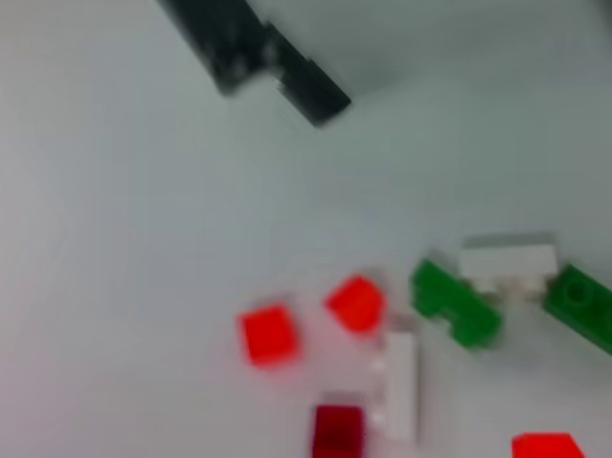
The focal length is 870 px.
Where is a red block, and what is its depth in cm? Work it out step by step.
Location: (356, 305)
Edge pixels: (340, 286), (378, 324)
Size in pixels = √((378 - 340)² + (324 - 286)²) = 54 px
Physical size ≈ 1.9 cm
Depth = focal length × physical size / size in pixels = 870 × 1.9 / 54 = 30.6 cm
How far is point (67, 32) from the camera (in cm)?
36.1
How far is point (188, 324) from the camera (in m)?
0.31
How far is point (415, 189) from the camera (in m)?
0.32
